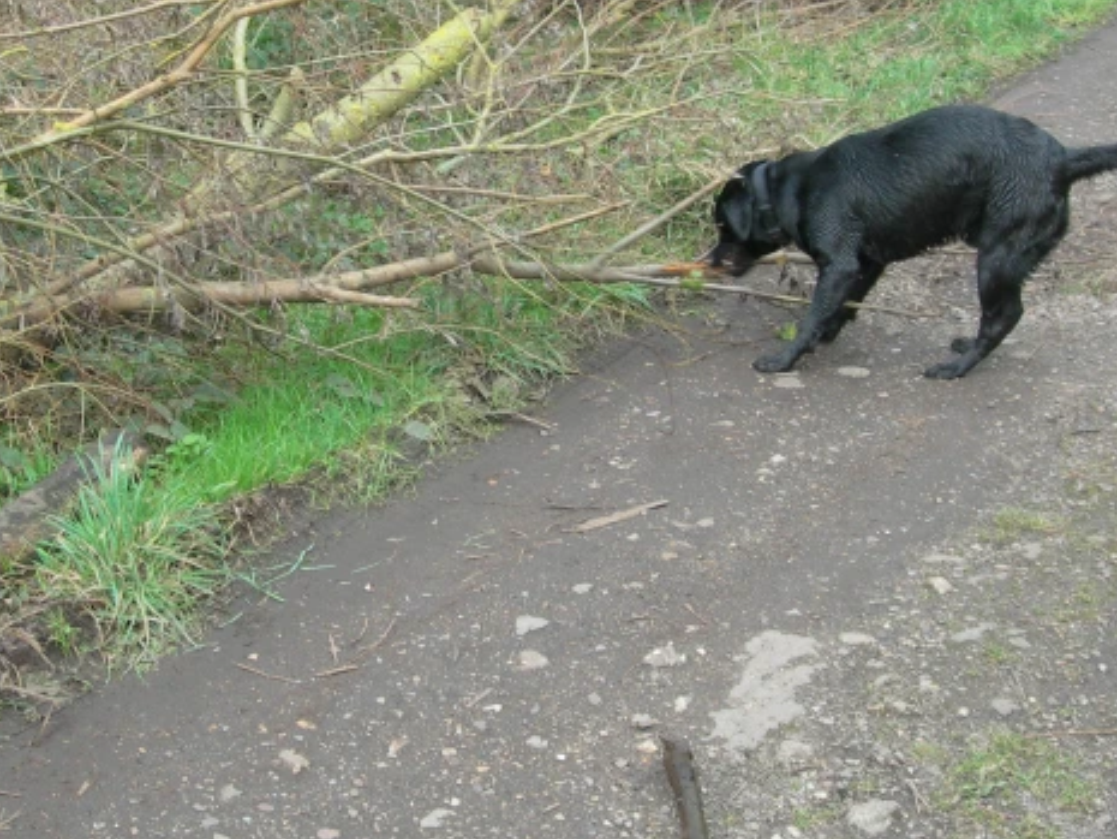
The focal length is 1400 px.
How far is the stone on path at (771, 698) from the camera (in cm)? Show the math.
Endpoints: (795, 634), (737, 750)
True size: about 33.4 cm
Apparent size = sqrt((795 - 737)^2 + (750 - 634)^2) = 130 px
Distance = focal length * true size / apparent size = 1400 * 33.4 / 130 = 359.7 cm
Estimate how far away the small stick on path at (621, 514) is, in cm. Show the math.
Endpoints: (574, 529), (667, 503)
True size: about 31.4 cm
Apparent size = sqrt((667 - 574)^2 + (529 - 503)^2) = 97 px
Distance = focal length * true size / apparent size = 1400 * 31.4 / 97 = 453.2 cm
